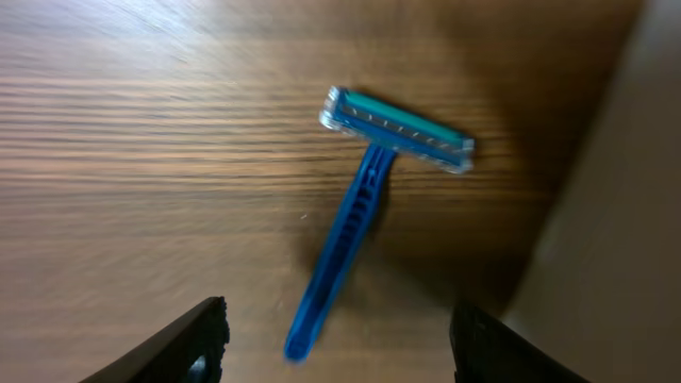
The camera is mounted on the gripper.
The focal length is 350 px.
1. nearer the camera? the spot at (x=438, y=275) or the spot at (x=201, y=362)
the spot at (x=201, y=362)
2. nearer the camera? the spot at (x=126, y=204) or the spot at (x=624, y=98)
the spot at (x=624, y=98)
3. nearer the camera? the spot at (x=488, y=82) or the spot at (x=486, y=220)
the spot at (x=488, y=82)
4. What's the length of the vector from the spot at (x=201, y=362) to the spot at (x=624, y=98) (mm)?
around 144 millimeters
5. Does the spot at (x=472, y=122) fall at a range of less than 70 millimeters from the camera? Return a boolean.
false
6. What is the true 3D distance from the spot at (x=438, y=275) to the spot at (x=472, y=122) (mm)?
around 64 millimeters
